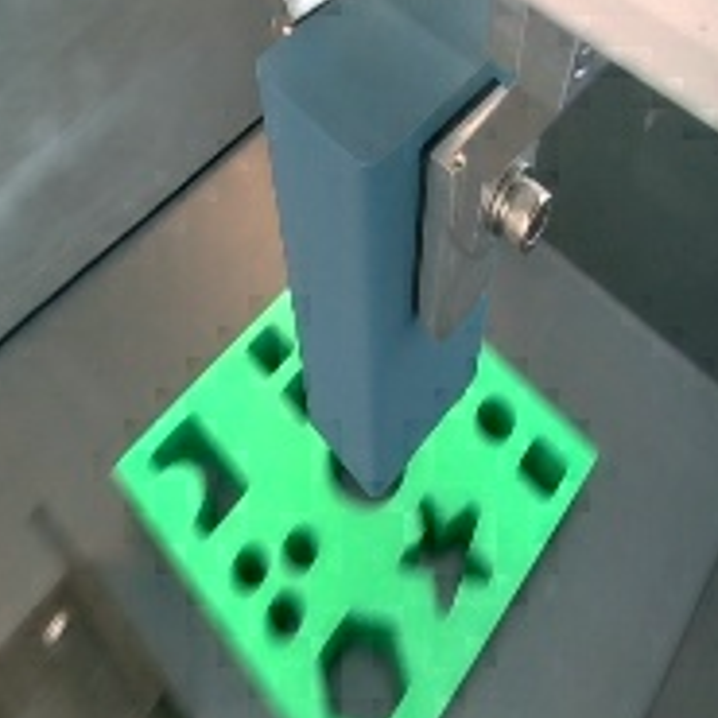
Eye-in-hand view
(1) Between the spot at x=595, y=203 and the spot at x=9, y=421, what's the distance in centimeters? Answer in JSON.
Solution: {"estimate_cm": 49.0}
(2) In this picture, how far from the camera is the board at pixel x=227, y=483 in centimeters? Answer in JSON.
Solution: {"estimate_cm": 42.9}
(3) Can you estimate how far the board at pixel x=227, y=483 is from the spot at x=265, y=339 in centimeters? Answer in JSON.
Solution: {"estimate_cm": 8.4}
